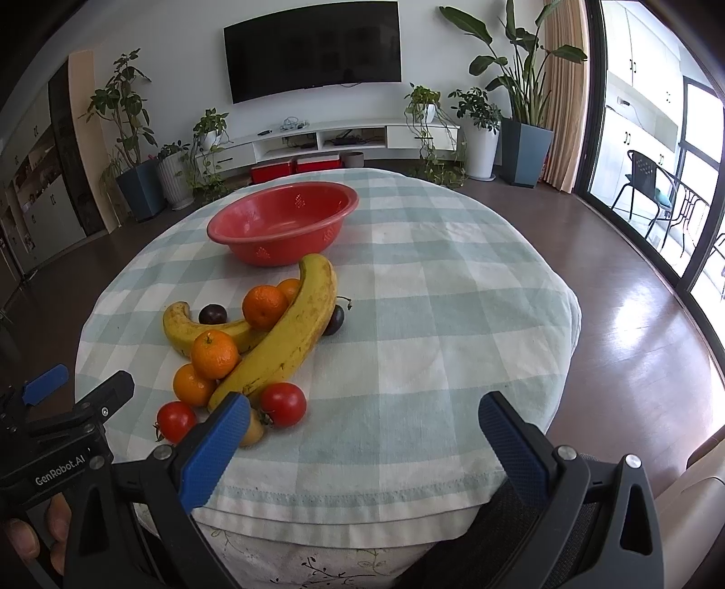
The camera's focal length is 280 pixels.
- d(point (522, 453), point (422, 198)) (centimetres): 46
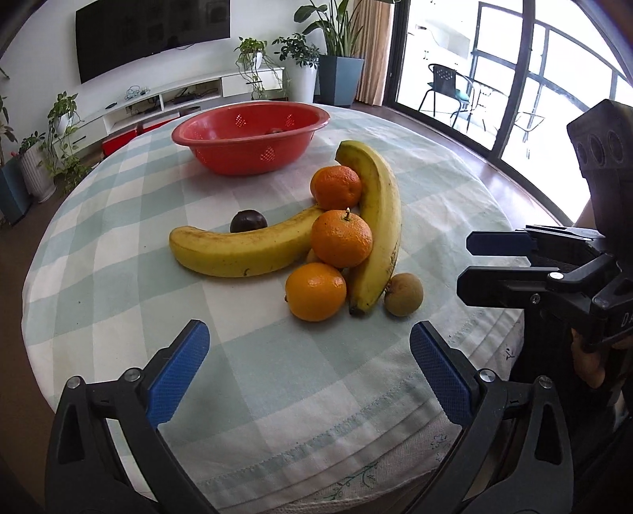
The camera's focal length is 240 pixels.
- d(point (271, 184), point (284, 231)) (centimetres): 11
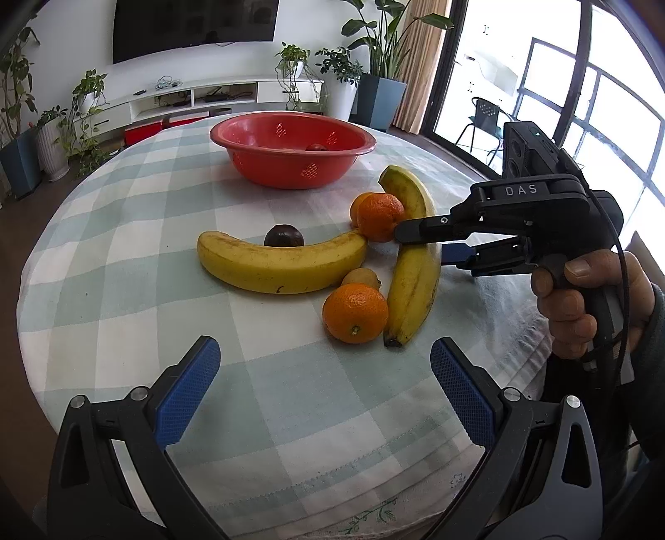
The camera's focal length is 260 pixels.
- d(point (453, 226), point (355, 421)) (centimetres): 14
